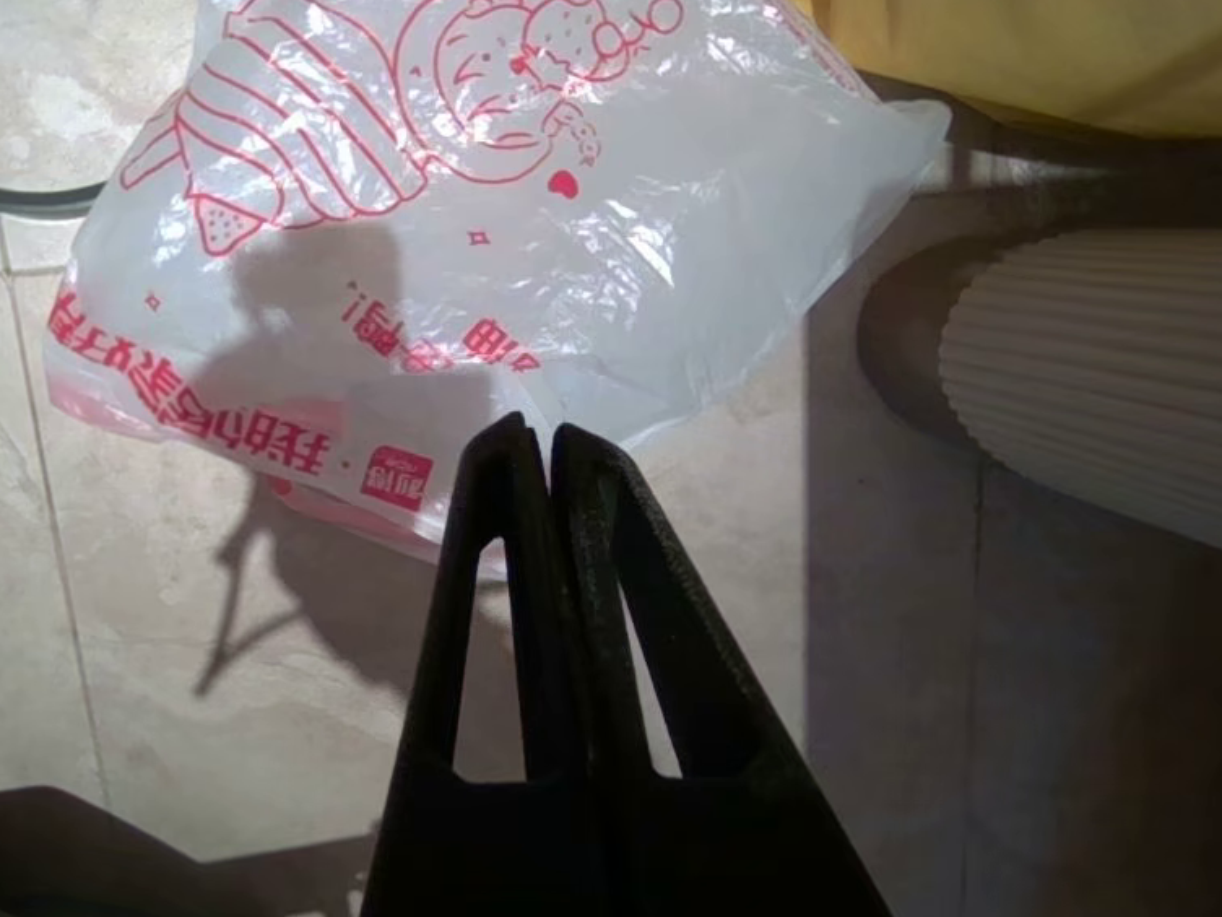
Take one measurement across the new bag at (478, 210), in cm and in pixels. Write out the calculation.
Physical size ≈ 33.4 cm
Edge pixels: (187, 72), (772, 350)
Size in the image = sqrt((772 - 187)^2 + (350 - 72)^2) = 648 px
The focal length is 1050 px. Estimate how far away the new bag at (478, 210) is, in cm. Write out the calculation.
Distance from the camera = focal length * physical size / size in the image = 1050 * 33.4 / 648 = 54.1 cm
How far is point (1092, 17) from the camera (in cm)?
45.4
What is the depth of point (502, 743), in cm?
70.8
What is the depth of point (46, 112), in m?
0.57
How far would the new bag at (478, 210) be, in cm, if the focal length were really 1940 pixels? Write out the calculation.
Distance from the camera = focal length * physical size / size in the image = 1940 * 33.4 / 648 = 100.0 cm
